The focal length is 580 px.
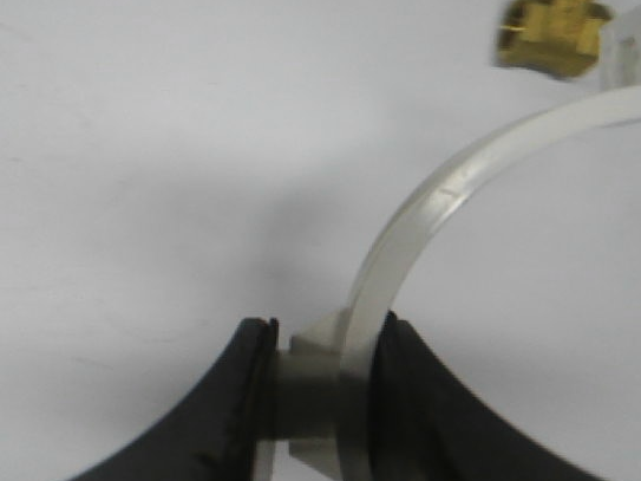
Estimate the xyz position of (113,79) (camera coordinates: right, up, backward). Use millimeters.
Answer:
(-73, 57, -204)

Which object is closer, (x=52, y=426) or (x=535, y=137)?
(x=535, y=137)

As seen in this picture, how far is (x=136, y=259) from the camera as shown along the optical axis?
0.207 m

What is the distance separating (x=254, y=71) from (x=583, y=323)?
0.162 m

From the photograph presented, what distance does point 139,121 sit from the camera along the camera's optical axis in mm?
206

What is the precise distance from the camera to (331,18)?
21.5 cm

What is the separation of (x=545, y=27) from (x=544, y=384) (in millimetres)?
135

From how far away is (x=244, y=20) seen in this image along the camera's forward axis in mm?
210

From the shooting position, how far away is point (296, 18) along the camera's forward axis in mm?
213

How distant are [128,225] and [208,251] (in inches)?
1.16

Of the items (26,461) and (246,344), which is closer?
(246,344)

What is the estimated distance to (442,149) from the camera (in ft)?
0.729

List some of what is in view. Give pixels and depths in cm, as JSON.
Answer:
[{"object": "brass valve fitting", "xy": [551, 28], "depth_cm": 20.6}]

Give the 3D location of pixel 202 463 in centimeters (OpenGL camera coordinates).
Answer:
(-1.4, -2.6, -6.9)

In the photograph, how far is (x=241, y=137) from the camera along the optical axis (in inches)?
8.31

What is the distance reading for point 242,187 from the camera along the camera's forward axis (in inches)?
8.33

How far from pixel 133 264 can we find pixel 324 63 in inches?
3.97
